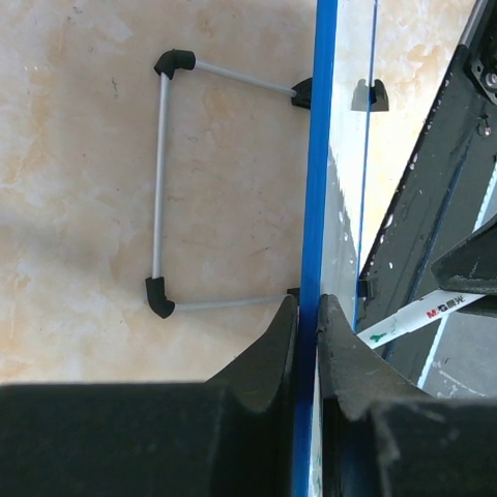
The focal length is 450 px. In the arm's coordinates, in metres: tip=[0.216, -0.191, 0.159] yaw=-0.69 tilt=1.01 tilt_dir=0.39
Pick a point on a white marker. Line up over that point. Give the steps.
White marker: at (440, 302)
Where the gripper would land: (162, 274)
Gap right in the picture ≈ 0.055 m
Gap up in the picture ≈ -0.002 m
Picture right, in the arm's axes = (cos(yaw), sin(yaw)) = (cos(-0.69), sin(-0.69)) = (0.771, -0.637)
Picture up, in the arm's axes = (-sin(yaw), cos(yaw)) = (0.637, 0.771)
Move = gap right * picture right + gap up * picture up = 0.055 * (0.771, -0.637) + (-0.002) * (0.637, 0.771) = (0.041, -0.037) m
Target = tip + move = (0.216, -0.191) + (0.041, -0.037) = (0.257, -0.228) m
Length of the move = sqrt(0.041^2 + (-0.037)^2) = 0.055 m
Lined up before the move (within 0.02 m)? 0.055 >= 0.02, so no
